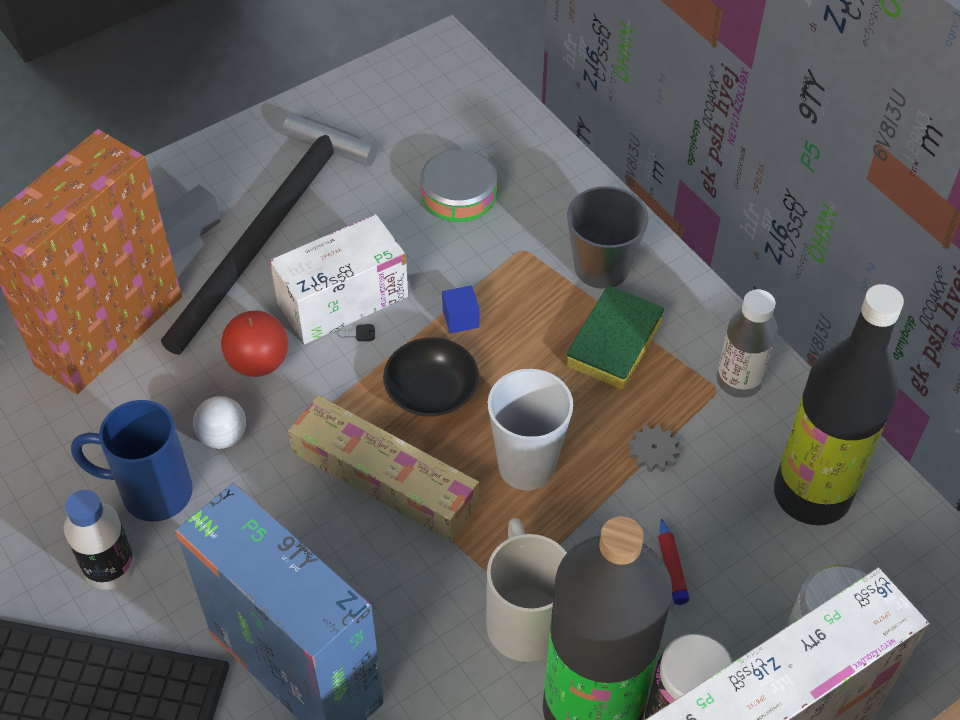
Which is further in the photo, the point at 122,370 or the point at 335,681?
the point at 122,370

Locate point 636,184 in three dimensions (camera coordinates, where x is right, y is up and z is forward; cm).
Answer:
(21.1, 23.6, 194.6)

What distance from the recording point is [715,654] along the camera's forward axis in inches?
44.86

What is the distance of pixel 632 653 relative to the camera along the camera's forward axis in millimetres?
1083

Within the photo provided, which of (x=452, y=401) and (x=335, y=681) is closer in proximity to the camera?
(x=335, y=681)

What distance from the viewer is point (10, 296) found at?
4.535 feet

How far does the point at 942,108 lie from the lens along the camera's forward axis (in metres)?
1.379

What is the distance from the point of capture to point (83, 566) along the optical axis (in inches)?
51.48

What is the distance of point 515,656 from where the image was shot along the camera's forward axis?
1292mm

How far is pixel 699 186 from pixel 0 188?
1413mm

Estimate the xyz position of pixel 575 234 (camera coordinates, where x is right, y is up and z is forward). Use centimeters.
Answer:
(9.8, 12.9, 148.5)

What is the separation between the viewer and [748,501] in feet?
4.580

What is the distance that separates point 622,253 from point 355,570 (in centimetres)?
42.7

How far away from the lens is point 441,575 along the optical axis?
53.07 inches

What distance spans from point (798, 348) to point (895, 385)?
563 mm

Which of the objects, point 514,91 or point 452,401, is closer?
point 452,401

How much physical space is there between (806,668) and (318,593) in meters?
0.373
